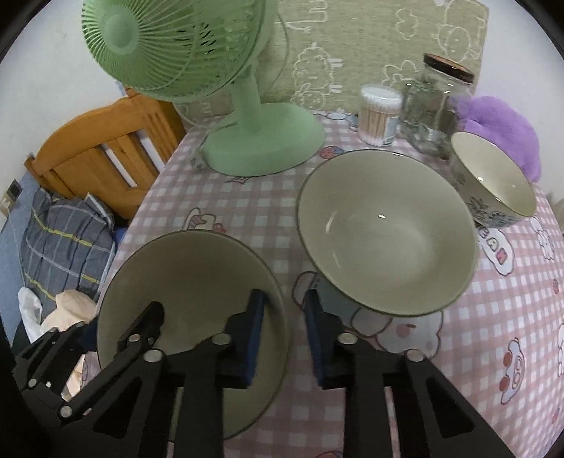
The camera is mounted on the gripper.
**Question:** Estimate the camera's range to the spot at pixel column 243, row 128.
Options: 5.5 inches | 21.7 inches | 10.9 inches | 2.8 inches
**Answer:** 10.9 inches

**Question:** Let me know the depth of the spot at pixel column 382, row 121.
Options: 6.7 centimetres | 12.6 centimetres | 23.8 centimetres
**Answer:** 23.8 centimetres

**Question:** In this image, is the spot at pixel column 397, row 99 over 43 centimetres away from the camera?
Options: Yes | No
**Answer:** No

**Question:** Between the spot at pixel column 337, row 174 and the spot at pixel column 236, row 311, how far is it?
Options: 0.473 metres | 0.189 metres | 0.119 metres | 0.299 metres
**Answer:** 0.119 metres

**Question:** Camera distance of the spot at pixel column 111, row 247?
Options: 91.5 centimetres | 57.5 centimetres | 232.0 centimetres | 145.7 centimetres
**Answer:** 57.5 centimetres

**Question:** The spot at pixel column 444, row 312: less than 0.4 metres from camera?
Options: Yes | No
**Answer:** Yes

